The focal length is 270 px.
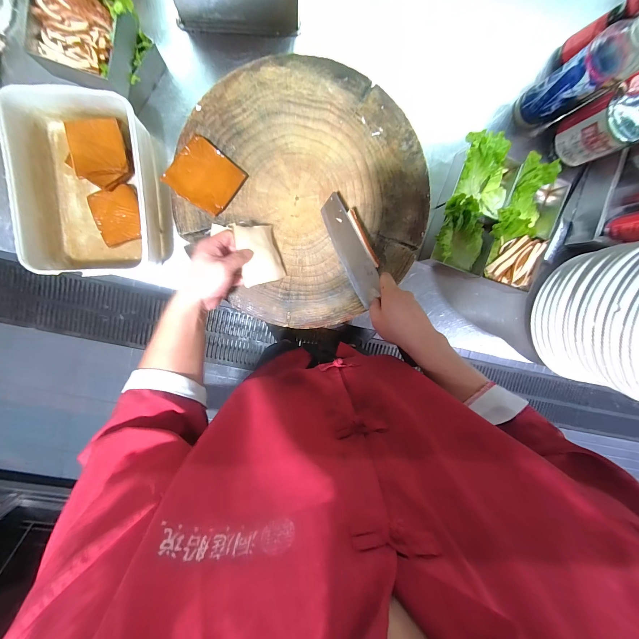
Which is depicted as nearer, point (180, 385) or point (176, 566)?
point (176, 566)

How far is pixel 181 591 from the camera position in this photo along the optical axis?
177 millimetres

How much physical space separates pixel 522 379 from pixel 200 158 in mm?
2165

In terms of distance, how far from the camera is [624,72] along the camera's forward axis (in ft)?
1.62

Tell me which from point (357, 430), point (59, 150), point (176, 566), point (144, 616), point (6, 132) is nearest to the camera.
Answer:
point (144, 616)

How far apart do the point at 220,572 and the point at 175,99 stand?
0.73m

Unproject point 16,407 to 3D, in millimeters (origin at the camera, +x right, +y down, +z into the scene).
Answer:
(-1589, 461, 1424)

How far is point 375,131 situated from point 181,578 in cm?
63.2

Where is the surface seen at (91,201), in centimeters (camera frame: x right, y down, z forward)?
(-43.8, -22.6, 52.1)

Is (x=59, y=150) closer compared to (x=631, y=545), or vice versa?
(x=631, y=545)

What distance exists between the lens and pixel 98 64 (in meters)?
0.42

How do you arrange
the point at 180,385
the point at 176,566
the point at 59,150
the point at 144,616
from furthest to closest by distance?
the point at 59,150 > the point at 180,385 > the point at 176,566 > the point at 144,616

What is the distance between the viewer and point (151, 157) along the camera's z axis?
0.53 meters

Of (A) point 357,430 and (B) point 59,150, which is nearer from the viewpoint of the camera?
(A) point 357,430

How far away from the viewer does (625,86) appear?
0.50 metres

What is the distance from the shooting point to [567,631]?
0.15 m

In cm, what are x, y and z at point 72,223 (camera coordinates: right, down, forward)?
(-49.4, -19.1, 54.2)

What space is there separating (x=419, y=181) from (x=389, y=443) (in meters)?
0.47

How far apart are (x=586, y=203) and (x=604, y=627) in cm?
79.2

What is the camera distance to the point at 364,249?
1.470 ft

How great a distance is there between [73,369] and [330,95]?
1.92 m

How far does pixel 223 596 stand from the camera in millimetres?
171

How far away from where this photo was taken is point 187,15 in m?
0.51
